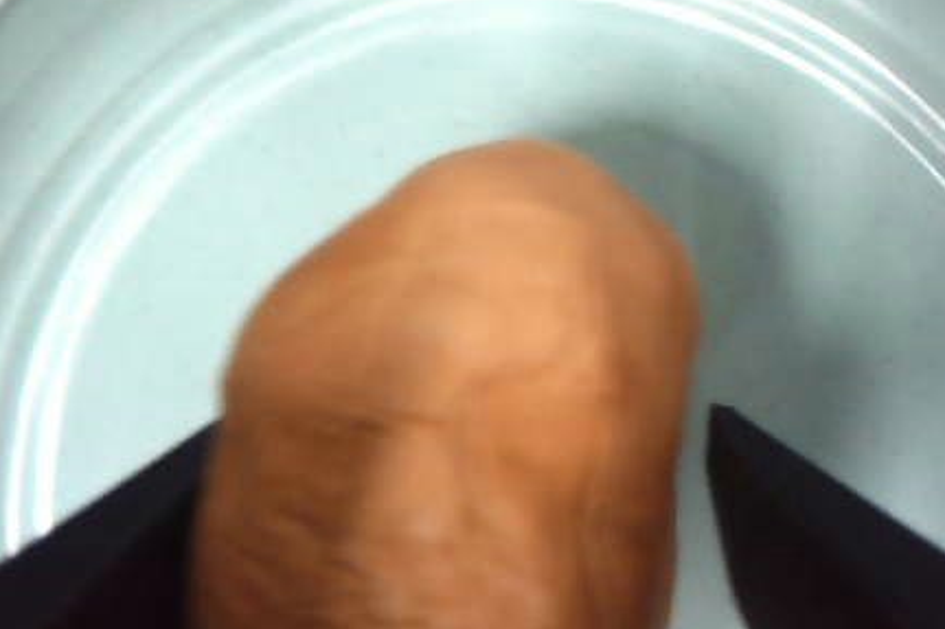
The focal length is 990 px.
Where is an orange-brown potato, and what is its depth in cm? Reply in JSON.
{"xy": [433, 555], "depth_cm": 9.0}
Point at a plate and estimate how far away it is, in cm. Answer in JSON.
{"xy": [875, 90], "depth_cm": 13.2}
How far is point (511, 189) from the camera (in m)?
0.10
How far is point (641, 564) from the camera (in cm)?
9.6
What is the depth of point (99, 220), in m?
0.15
